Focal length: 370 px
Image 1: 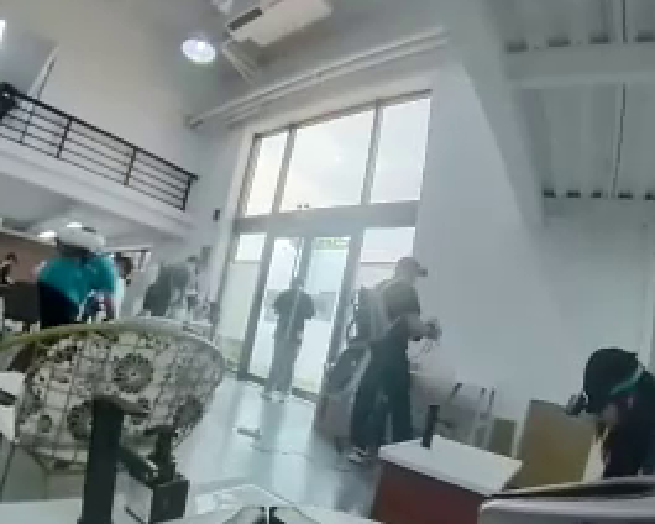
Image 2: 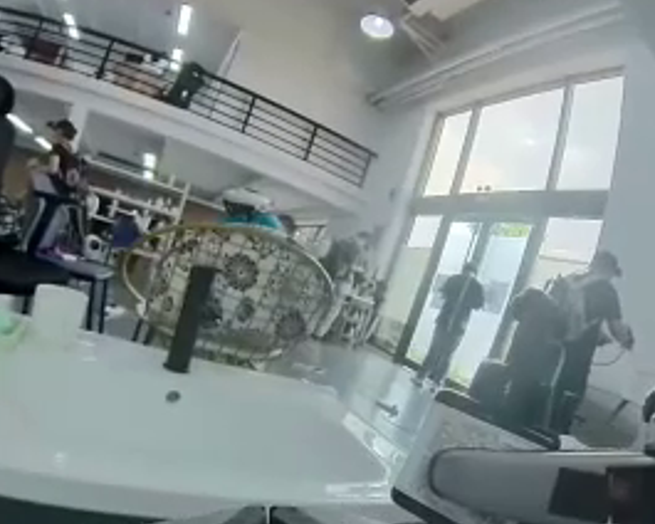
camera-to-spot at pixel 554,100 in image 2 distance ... 4.53 metres
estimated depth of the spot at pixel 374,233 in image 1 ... 4.86 metres
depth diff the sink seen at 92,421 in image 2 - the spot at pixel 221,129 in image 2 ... -5.41 metres
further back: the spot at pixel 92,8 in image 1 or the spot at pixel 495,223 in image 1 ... the spot at pixel 92,8 in image 1
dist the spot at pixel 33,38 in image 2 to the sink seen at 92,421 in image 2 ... 6.81 metres
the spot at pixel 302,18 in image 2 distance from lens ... 5.70 metres
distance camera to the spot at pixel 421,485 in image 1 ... 1.09 metres
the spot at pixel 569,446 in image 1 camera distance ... 2.86 metres
